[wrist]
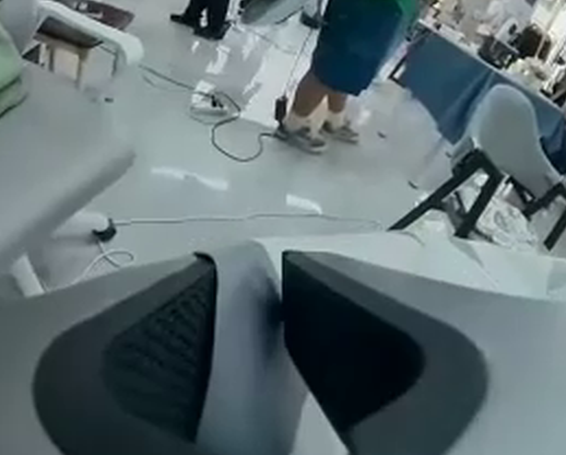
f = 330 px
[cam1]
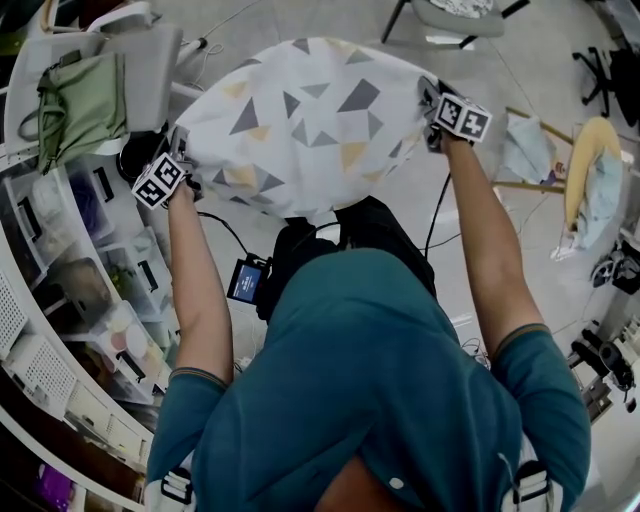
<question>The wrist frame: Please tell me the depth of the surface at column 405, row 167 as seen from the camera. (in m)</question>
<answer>1.99</answer>
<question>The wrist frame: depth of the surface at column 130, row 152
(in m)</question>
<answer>0.60</answer>
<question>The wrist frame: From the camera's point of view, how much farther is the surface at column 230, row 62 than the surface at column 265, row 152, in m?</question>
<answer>0.49</answer>
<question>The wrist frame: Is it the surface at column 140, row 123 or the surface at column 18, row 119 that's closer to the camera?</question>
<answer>surface at column 18, row 119</answer>
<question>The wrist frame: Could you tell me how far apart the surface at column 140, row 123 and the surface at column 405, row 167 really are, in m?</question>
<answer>1.55</answer>
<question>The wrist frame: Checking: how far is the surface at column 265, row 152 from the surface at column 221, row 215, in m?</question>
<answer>0.48</answer>
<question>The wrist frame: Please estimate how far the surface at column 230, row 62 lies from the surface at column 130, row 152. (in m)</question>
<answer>1.70</answer>
